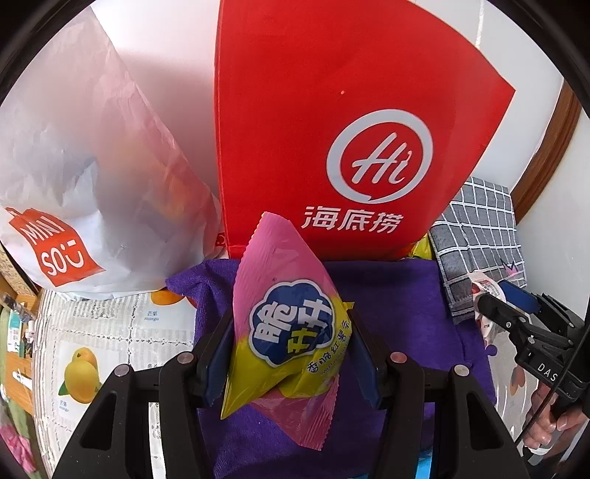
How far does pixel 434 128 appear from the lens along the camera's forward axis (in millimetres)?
113

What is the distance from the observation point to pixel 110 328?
0.571 feet

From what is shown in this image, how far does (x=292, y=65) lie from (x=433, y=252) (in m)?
0.27

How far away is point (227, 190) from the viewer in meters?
0.15

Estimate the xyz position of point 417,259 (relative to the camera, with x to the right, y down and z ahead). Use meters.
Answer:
(0.159, 0.004, 0.252)

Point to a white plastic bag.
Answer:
[85,177]

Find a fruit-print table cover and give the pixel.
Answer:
(92, 343)

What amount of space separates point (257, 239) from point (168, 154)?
0.12 meters

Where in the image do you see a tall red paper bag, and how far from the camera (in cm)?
(332, 129), 11.6 cm

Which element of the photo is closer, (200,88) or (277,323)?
(277,323)

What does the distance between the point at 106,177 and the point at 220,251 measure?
0.16m

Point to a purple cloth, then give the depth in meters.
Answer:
(398, 295), 0.248 meters

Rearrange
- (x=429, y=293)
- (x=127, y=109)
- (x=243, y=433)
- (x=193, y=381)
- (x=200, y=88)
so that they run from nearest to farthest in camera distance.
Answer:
(x=193, y=381), (x=127, y=109), (x=243, y=433), (x=200, y=88), (x=429, y=293)

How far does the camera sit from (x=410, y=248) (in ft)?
0.83

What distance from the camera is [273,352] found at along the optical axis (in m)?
0.08

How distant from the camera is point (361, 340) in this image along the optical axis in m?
0.08

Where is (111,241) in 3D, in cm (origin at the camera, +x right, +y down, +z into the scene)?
(-12.1, -1.0, 11.8)

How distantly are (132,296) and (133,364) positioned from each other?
0.07 metres

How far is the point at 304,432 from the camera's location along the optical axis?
95 mm

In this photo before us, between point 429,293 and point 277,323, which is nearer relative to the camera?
point 277,323

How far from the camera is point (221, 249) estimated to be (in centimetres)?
25.0
